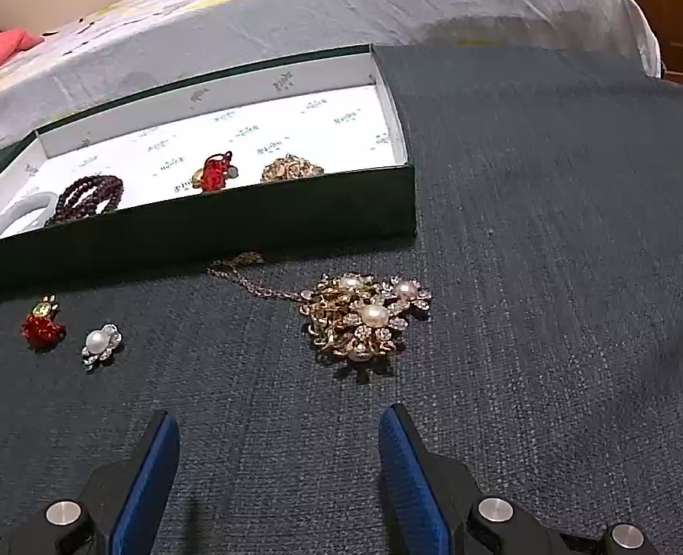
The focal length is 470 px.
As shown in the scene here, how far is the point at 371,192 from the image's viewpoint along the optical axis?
19.6 centimetres

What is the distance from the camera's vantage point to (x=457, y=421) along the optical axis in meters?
0.141

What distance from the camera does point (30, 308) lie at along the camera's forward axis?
0.215 meters

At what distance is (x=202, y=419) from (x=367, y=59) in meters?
0.306

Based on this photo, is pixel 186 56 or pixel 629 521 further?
pixel 186 56

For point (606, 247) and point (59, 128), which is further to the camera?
point (59, 128)

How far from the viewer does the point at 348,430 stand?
14.4 cm

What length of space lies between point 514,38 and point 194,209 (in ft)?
1.667

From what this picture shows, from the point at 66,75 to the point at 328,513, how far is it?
69.0cm

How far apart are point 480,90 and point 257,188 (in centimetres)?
22.8

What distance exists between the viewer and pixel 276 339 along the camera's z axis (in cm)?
17.7

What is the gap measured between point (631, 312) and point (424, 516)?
0.134 m

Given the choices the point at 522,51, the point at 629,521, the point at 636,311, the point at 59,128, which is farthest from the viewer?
the point at 522,51

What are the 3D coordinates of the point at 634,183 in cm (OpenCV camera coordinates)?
(16.5, -5.4, 22.2)

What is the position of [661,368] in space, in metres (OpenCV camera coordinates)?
(0.118, 0.030, 0.139)

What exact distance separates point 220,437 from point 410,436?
7.6cm

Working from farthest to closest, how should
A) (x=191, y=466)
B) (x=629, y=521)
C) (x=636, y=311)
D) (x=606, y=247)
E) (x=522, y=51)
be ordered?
(x=522, y=51) > (x=606, y=247) > (x=636, y=311) > (x=191, y=466) > (x=629, y=521)

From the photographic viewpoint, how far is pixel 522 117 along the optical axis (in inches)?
11.43

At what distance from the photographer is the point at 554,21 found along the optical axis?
1.635 ft

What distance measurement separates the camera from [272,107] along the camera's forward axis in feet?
1.172

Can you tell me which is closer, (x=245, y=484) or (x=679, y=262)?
(x=245, y=484)

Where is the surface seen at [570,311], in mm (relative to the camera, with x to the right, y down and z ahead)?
(89, 12, 166)

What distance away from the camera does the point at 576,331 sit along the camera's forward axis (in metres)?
0.158
